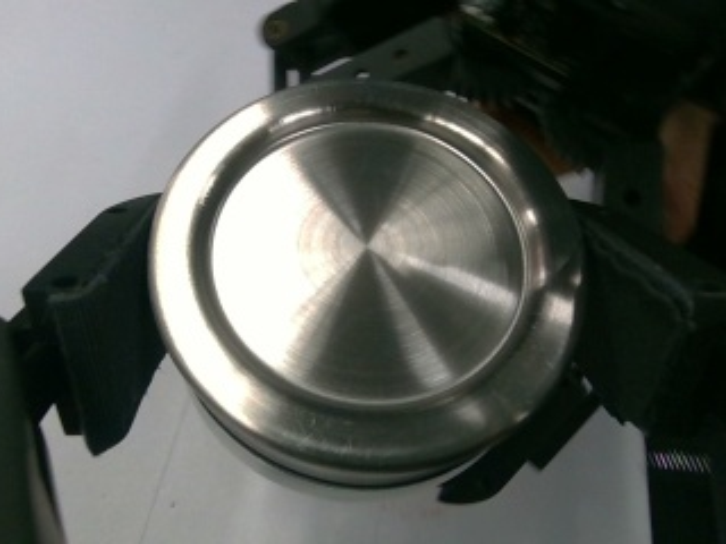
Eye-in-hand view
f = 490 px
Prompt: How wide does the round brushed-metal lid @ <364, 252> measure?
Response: approximately 69 millimeters

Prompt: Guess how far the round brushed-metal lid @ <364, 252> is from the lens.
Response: approximately 83 millimeters

